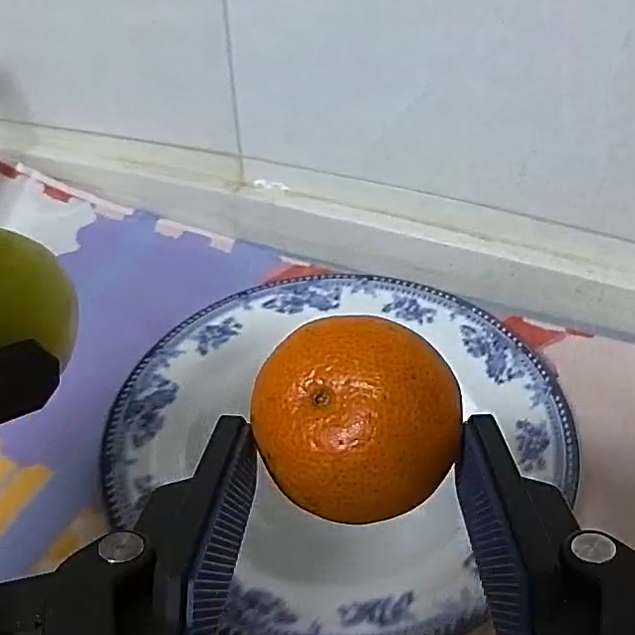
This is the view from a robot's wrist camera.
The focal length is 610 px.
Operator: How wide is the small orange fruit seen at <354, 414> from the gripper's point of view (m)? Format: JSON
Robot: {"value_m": 0.038}
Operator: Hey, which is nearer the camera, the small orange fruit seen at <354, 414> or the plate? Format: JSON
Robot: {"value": "small orange fruit"}
